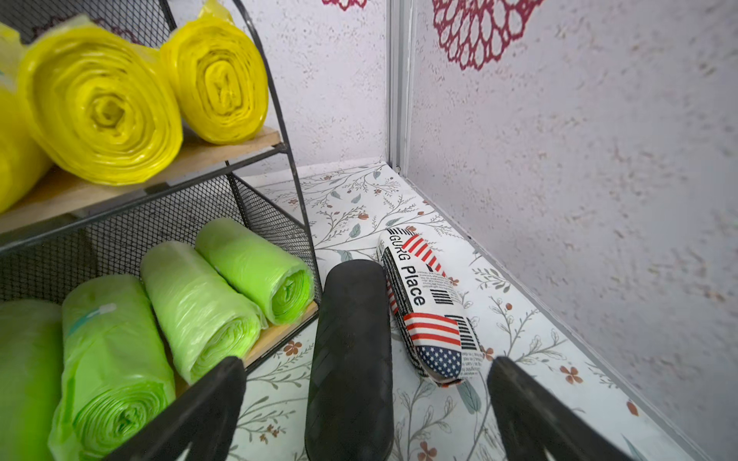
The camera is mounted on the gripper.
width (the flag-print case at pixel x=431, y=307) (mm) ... 61
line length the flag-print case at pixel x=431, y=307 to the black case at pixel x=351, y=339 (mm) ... 72
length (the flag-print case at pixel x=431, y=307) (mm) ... 153
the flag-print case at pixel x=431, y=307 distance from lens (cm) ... 21.7
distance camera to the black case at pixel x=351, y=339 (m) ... 0.192
